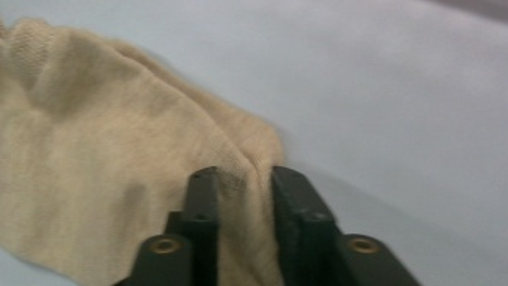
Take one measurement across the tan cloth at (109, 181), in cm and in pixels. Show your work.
True span ≈ 8.4 cm
Edge pixels: (66, 275), (163, 69)
Apparent span = sqrt((163 - 66)^2 + (275 - 69)^2) = 228 px
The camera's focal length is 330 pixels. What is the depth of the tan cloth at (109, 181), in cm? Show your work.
Depth = focal length * true span / apparent span = 330 * 8.4 / 228 = 12.2 cm
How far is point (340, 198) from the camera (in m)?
0.11
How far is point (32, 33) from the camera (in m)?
0.12
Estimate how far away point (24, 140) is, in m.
0.13
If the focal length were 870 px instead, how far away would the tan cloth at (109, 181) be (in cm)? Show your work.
Depth = focal length * true span / apparent span = 870 * 8.4 / 228 = 32.1 cm
